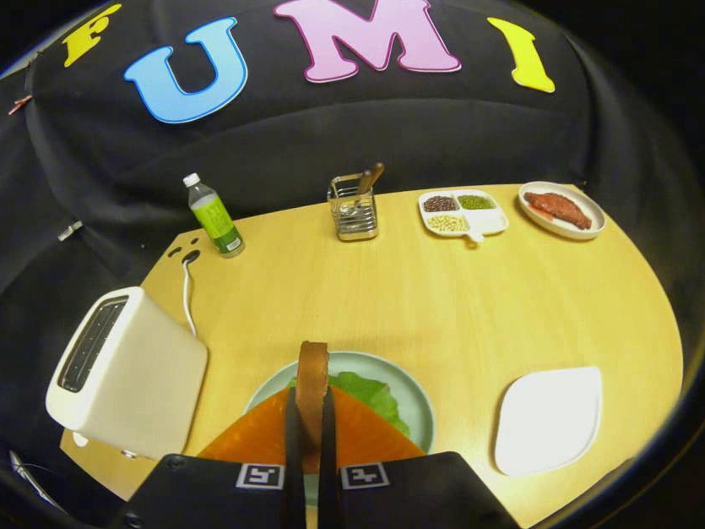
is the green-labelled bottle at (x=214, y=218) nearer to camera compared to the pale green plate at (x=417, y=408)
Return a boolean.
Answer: false
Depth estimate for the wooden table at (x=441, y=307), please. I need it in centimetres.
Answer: That's 35.1 cm.
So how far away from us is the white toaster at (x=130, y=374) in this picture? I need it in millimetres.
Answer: It's about 188 mm away.
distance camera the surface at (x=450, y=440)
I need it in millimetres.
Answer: Approximately 213 mm.
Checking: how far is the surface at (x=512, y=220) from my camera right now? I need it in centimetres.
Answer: That's 45.7 cm.
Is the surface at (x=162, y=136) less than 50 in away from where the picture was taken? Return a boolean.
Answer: true
